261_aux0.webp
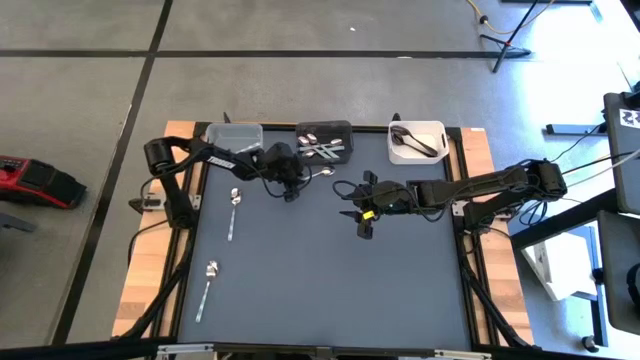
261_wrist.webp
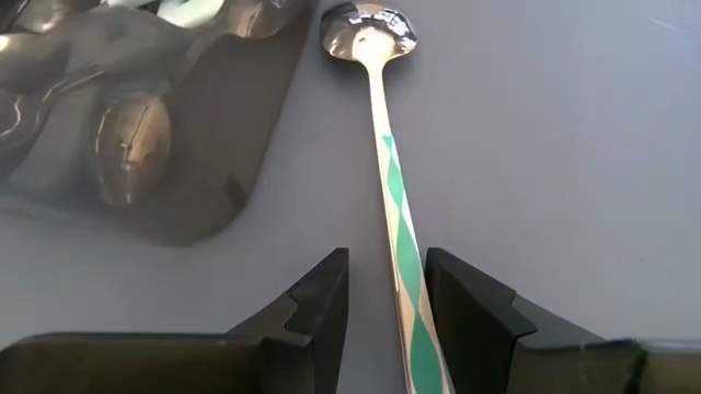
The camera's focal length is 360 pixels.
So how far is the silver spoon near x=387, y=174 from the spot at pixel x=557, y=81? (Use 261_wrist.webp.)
It comes to 0.072 meters.
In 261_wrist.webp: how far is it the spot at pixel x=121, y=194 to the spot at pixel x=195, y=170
About 0.022 meters.
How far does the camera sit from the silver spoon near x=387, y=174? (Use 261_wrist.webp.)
The depth is 0.107 meters.
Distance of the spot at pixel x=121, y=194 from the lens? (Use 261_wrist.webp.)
Somewhere near 0.105 meters.
